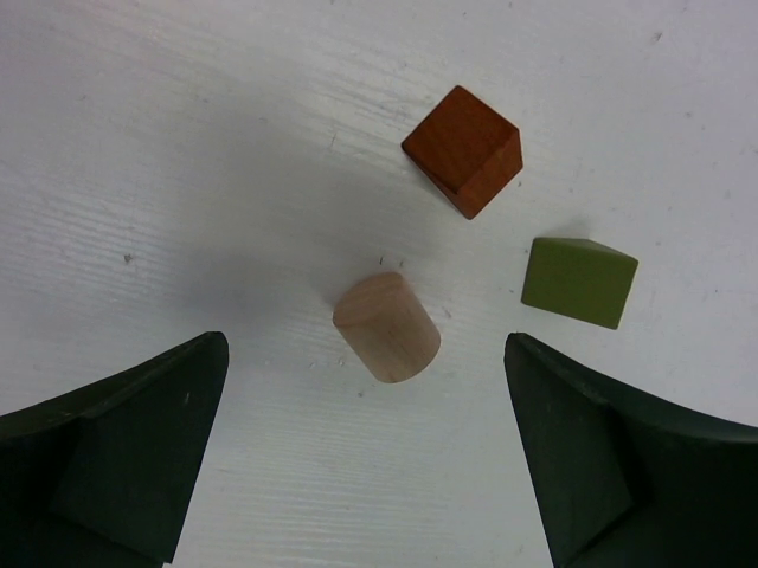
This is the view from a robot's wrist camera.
Input: In an unmirrored copy of the camera image, which side of the tan cylinder @ (x=380, y=318) would the green block @ (x=580, y=278) appear on: left or right?
1: left
2: right
Output: 2
Input: Working leftmost-first in the camera view, which should be grasped before the other, the green block @ (x=580, y=278) or the tan cylinder @ (x=380, y=318)?
1: the tan cylinder
2: the green block
Output: 1
